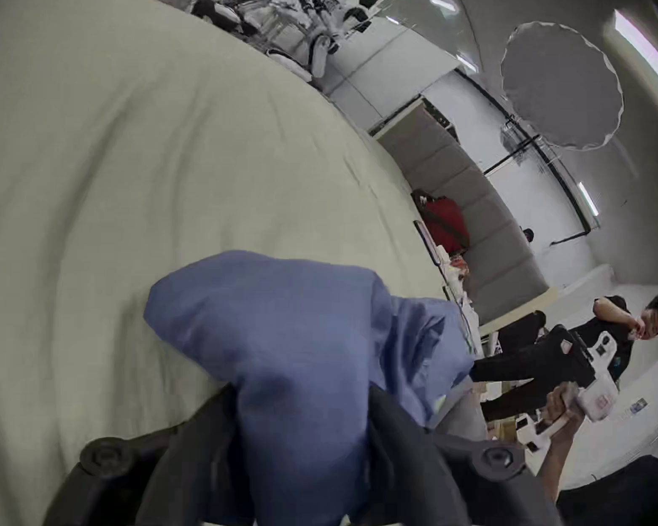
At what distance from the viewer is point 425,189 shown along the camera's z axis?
1.069 meters

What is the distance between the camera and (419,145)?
43.24 inches

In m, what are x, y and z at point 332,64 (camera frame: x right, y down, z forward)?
(0.142, -3.045, 2.870)

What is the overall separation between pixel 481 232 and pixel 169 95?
108.9 cm

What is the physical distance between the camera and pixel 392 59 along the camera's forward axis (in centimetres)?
229.8

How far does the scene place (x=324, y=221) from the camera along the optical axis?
279mm

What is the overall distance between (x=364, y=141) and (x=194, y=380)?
1017 mm

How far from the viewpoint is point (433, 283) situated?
1.887 feet

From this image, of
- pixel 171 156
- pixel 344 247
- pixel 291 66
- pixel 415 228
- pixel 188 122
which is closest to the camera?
pixel 171 156

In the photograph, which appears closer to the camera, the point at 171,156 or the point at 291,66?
the point at 171,156

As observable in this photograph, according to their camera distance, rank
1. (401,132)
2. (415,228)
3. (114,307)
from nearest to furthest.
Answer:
(114,307)
(415,228)
(401,132)

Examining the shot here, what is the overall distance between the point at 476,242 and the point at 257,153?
97.2 cm

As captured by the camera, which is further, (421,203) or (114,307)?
(421,203)

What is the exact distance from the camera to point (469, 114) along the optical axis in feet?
17.520

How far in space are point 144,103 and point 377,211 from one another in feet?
1.415

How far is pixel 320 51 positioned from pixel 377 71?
103.4 cm

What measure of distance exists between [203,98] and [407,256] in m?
0.453

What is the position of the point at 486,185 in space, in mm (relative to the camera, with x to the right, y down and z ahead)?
(705, -337, 892)

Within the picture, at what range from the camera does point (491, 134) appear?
5.082m

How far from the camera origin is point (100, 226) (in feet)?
0.286

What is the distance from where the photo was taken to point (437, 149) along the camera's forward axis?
1038 mm

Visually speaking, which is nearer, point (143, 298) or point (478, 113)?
point (143, 298)

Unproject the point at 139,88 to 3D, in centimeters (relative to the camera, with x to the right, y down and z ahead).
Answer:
(-18.1, -17.5, 14.2)
